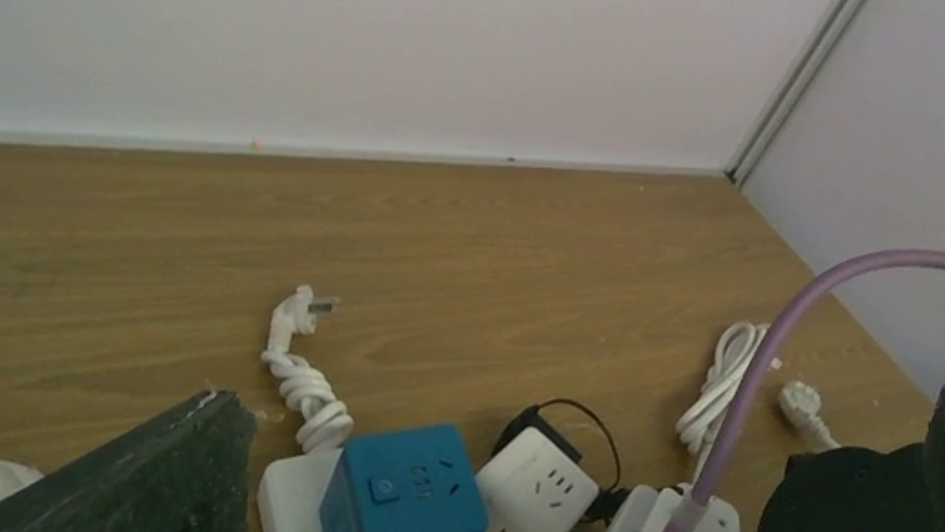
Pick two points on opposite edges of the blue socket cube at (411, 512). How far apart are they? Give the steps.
Actual span ~ 7.6 cm
Edges: (324, 530), (482, 499)
Apparent span = sqrt((482 - 324)**2 + (530 - 499)**2) = 161 px
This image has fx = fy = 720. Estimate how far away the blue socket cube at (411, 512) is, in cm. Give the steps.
Depth = focal length * actual span / apparent span = 720 * 7.6 / 161 = 34.0 cm
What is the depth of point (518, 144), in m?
0.80
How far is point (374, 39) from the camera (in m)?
0.64
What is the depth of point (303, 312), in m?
0.47
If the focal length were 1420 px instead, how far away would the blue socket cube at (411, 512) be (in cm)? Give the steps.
Depth = focal length * actual span / apparent span = 1420 * 7.6 / 161 = 67.0 cm
